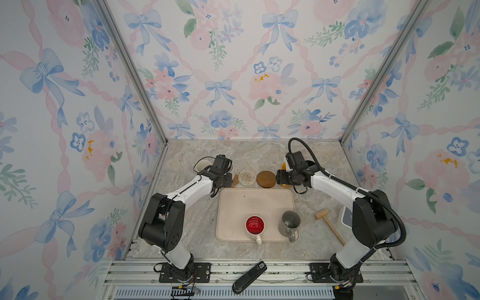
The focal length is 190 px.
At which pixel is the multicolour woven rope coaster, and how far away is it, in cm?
(246, 178), 103.7 cm
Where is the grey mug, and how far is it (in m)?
(289, 221), 0.874 m
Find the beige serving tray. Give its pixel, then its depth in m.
(270, 204), 0.959 m
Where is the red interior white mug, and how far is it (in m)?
(255, 224), 0.863 m
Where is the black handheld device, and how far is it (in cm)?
(259, 268), 73.3 cm
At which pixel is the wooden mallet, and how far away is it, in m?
(323, 213), 0.901 m
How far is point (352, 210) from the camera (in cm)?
49.3
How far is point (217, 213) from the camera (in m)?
0.906
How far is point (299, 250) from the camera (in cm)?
81.1
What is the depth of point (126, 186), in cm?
86.2
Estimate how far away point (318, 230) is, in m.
0.869
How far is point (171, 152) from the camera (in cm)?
117.0
